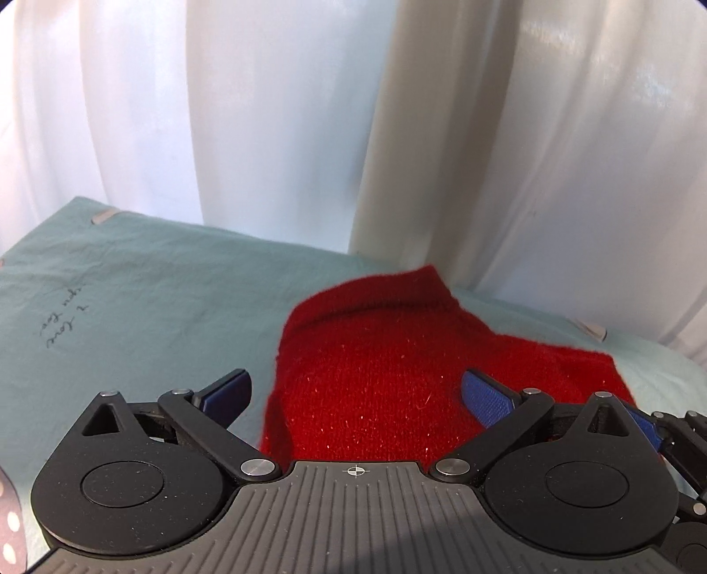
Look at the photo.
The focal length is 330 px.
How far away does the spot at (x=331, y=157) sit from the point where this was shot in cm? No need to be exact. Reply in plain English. Estimated at 30 cm.
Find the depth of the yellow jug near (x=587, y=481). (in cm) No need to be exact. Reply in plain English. No yellow jug in view, so I can't say.
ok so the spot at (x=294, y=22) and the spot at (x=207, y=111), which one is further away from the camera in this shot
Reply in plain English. The spot at (x=207, y=111) sits farther back.
